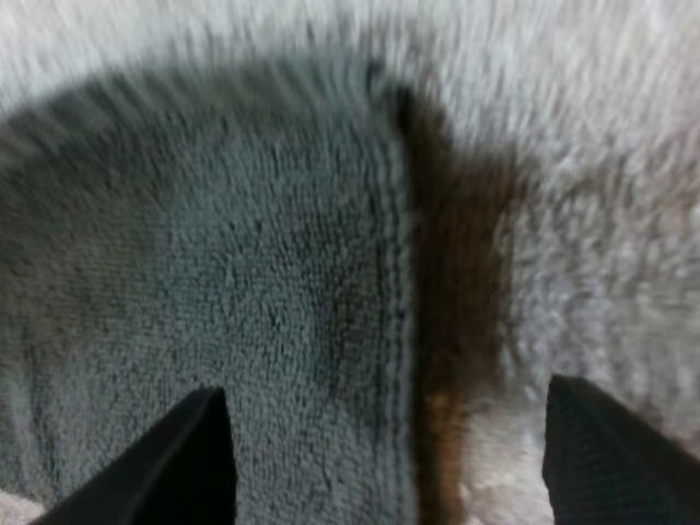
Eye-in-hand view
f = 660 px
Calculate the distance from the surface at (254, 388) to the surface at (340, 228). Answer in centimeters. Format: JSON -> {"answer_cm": 5.3}
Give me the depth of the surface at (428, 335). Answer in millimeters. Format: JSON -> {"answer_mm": 139}
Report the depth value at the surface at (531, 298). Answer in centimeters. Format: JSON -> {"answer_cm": 12.4}
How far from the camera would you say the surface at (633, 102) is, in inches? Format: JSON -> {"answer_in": 4.2}
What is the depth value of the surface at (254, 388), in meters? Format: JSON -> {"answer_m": 0.171}
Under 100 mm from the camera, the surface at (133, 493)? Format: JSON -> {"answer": true}
